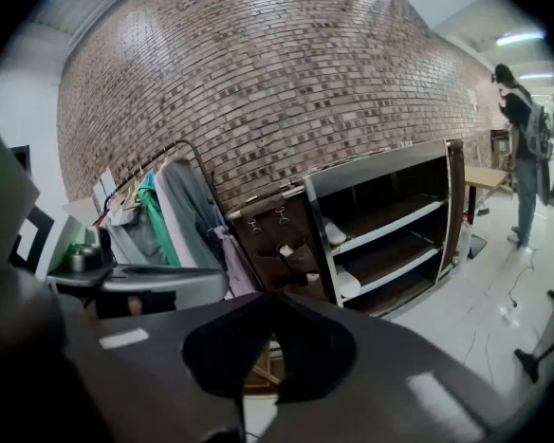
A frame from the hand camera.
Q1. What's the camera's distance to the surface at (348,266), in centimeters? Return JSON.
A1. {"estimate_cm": 78.6}

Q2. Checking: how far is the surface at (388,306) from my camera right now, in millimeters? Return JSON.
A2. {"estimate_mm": 690}

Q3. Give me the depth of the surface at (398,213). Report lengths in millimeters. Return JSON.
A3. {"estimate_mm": 561}

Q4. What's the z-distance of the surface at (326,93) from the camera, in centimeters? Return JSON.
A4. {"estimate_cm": 74.5}

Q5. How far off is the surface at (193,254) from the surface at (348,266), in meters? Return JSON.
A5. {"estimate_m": 0.834}

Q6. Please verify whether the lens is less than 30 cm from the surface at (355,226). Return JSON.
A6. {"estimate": false}

